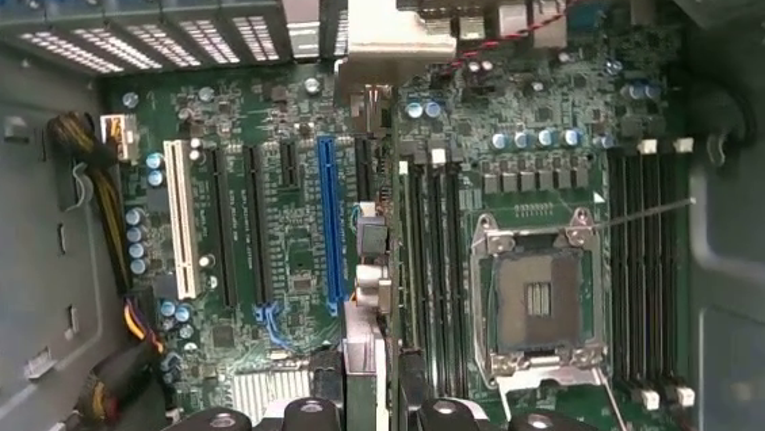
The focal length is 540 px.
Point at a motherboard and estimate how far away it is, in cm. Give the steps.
Pixel: (523, 171)
Opposite edges: (136, 276), (683, 230)
Size in the image = sqrt((683 - 136)**2 + (276 - 230)**2) = 549 px
True size ~ 31.2 cm
Depth = focal length * true size / size in the image = 540 * 31.2 / 549 = 30.7 cm
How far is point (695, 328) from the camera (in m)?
0.305
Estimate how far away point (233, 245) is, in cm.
29.6
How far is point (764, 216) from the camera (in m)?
0.257
